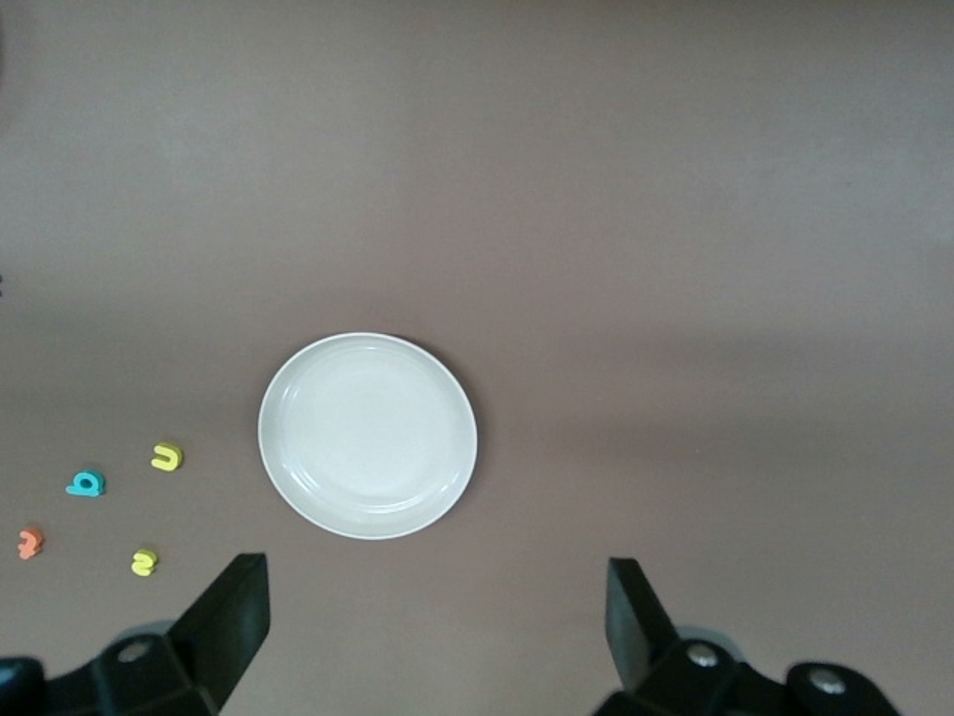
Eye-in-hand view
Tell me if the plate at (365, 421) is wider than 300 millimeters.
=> no
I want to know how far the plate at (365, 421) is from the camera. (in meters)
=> 0.538 meters
